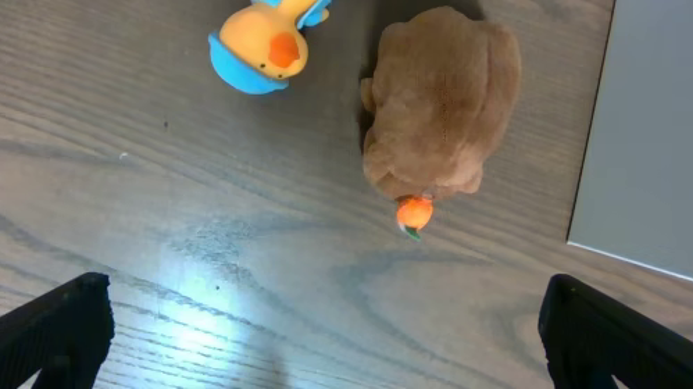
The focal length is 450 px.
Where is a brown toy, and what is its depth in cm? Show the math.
Pixel: (438, 92)
Endpoints: (394, 197), (470, 19)
Size in pixels = √((470 - 394)² + (197 - 19)²) = 194 px
Real size ≈ 10.6 cm
Distance = focal length × real size / size in pixels = 450 × 10.6 / 194 = 24.6 cm
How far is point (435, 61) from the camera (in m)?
0.23
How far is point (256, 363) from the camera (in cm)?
29.1
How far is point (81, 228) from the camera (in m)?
0.28
